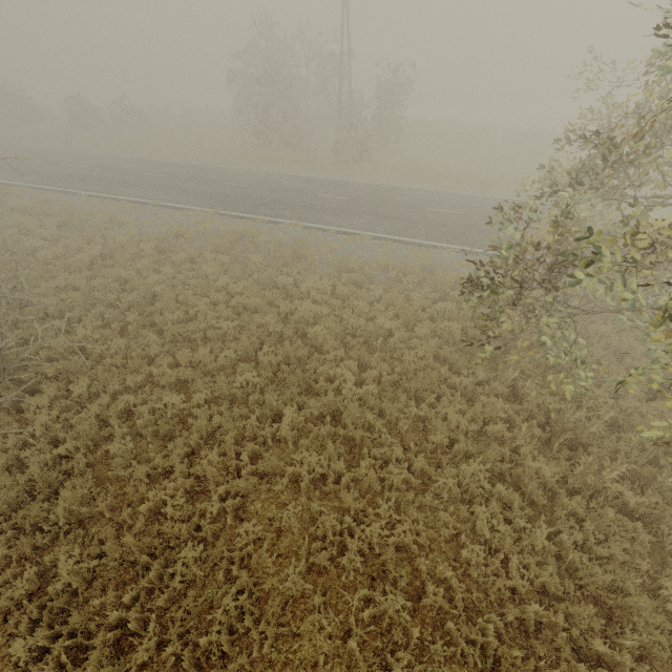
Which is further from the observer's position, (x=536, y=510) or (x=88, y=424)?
(x=88, y=424)

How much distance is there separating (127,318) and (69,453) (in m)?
4.16

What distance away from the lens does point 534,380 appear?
802 centimetres

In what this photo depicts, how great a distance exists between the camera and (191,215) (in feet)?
53.8

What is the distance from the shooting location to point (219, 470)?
261 inches

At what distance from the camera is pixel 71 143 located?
28.2m

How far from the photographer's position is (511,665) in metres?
4.73

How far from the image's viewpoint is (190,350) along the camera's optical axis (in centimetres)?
956

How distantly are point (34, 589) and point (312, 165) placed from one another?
77.6ft

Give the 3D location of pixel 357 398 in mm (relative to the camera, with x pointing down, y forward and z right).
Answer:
(1480, 7961, 510)

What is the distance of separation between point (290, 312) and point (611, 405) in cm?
861

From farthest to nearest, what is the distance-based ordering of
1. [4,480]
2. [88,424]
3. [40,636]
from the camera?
[88,424] → [4,480] → [40,636]

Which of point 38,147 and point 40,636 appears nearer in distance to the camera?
point 40,636

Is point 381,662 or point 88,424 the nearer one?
point 381,662

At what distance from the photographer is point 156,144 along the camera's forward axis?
26.6m

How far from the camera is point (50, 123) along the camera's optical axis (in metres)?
33.2

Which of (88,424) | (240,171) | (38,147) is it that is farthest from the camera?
(38,147)

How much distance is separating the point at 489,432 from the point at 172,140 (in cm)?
3270

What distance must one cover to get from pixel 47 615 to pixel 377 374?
702cm

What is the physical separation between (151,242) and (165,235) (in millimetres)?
1114
